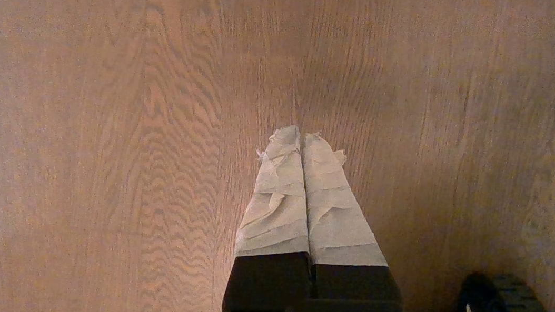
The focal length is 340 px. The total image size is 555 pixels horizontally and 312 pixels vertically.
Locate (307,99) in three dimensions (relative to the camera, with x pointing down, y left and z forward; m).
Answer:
(-0.094, -0.048, 0.569)

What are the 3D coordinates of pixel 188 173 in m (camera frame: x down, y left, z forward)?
(0.030, 0.154, 0.589)

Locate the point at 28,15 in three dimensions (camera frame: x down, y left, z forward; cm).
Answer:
(-23.6, 41.8, 55.3)

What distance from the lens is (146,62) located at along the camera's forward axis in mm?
562

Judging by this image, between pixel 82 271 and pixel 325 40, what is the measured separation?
0.598 metres

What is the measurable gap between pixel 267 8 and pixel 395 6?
204 millimetres

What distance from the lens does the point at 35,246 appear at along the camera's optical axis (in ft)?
2.023

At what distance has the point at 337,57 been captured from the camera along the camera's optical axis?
55.8cm

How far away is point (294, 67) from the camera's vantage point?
561 millimetres

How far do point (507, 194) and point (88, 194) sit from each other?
2.387 feet

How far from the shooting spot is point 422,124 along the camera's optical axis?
0.574 metres

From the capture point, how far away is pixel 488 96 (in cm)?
56.7

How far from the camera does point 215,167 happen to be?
23.11 inches

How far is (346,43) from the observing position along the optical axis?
0.555 metres

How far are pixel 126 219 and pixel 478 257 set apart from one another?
62.4 centimetres

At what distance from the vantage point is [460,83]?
564 mm

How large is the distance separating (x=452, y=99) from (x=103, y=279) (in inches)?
27.18

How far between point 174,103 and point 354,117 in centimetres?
30.2
